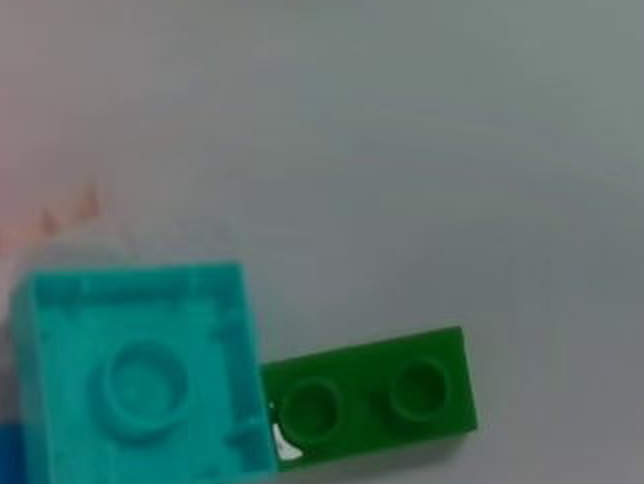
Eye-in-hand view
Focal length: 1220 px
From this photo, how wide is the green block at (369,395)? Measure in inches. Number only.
0.6

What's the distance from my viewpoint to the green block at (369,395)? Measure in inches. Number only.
7.1

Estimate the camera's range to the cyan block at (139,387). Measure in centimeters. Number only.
17.2

